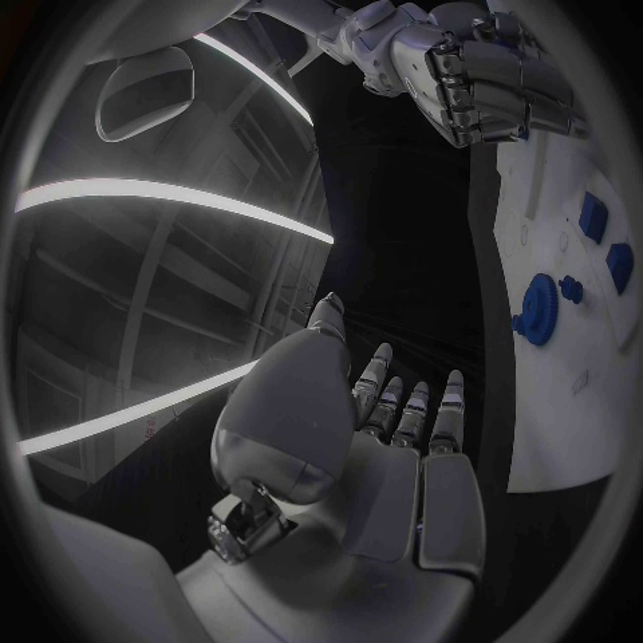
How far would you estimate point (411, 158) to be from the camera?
0.893 metres

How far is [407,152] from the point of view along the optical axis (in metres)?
0.888
